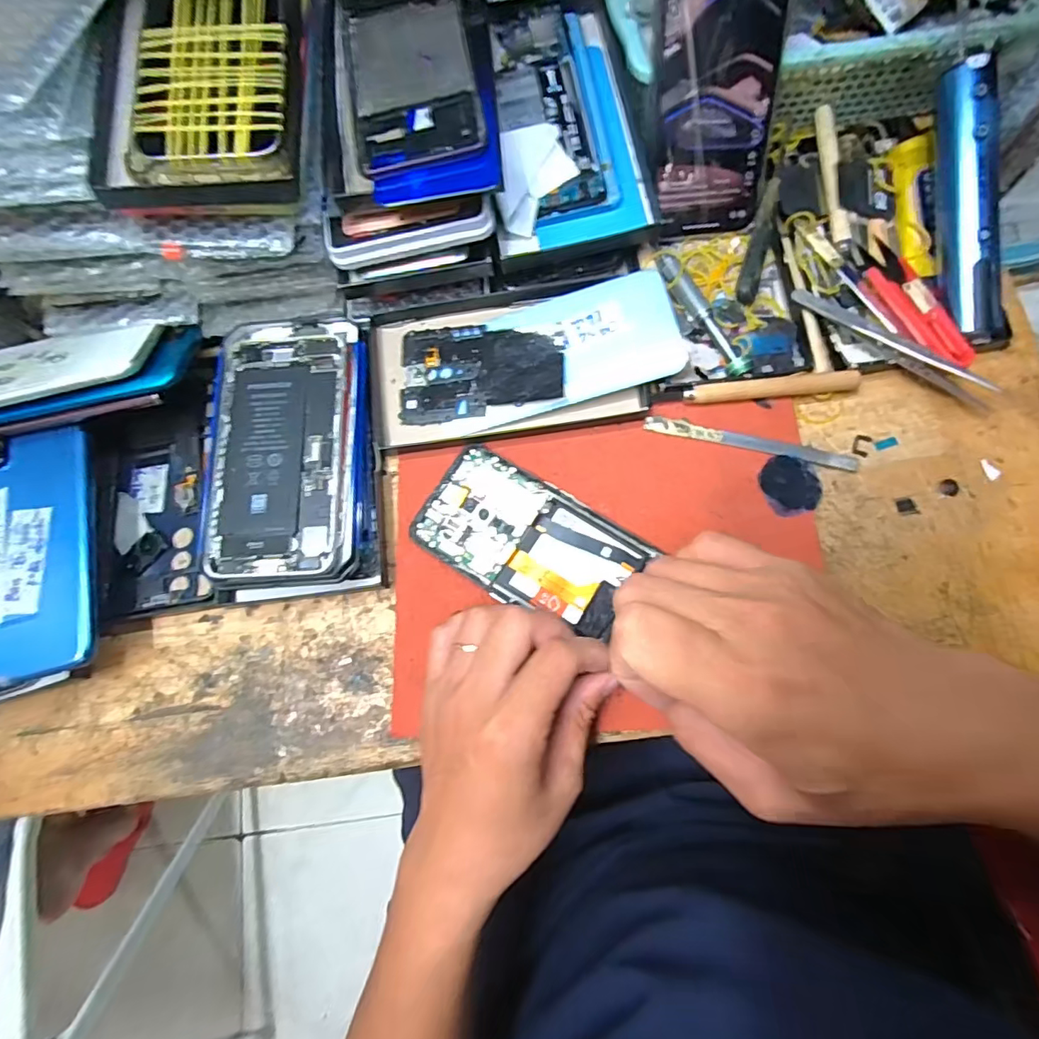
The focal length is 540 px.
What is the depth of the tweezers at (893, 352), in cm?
33.7
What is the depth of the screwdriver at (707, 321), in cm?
35.2
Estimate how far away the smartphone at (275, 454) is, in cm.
33.7
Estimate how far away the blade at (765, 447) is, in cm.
33.8
